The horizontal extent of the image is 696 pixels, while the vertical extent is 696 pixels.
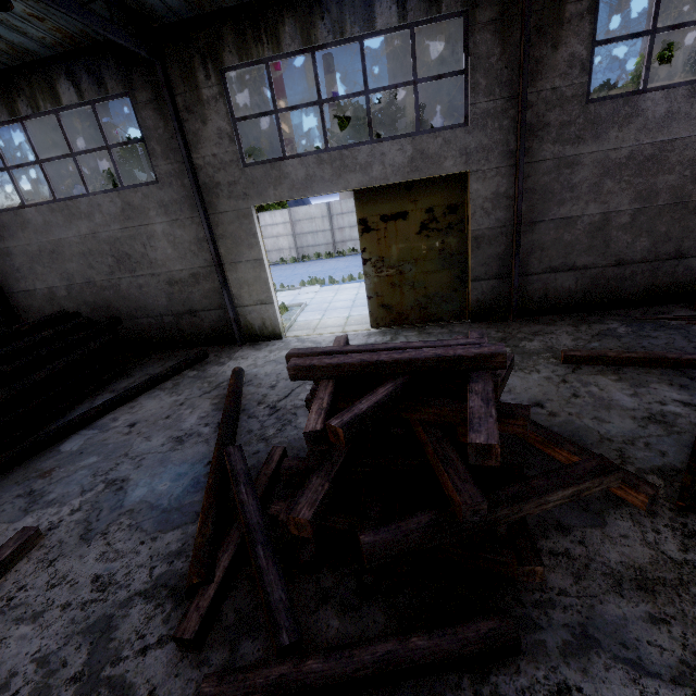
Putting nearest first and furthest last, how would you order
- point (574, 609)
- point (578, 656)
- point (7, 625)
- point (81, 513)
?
point (578, 656)
point (574, 609)
point (7, 625)
point (81, 513)

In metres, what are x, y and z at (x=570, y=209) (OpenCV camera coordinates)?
(5.36, -3.34, 8.38)

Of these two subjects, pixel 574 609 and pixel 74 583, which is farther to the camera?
pixel 74 583

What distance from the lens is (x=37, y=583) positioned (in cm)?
425

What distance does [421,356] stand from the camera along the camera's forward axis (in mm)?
4117

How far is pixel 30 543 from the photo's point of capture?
470cm

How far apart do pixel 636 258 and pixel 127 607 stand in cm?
1186

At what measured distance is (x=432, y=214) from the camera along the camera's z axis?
9.02m

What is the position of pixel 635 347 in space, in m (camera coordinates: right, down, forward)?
(6.02, -0.01, 7.28)

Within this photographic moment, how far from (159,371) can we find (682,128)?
1392 cm

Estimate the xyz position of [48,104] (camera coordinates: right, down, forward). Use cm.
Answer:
(-767, -622, 891)

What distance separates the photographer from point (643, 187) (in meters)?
8.02

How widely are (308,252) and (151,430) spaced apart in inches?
840

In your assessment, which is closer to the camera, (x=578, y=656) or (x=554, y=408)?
(x=578, y=656)

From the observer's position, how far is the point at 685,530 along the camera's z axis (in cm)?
369

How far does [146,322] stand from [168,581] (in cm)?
912

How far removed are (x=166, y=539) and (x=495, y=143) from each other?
389 inches

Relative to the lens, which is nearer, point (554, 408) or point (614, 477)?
point (614, 477)

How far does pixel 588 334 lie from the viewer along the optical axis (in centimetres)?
813

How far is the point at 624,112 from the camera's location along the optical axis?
296 inches

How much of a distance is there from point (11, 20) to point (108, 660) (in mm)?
11436

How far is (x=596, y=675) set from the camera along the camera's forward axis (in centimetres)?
276

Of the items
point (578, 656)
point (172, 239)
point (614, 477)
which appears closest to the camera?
point (578, 656)
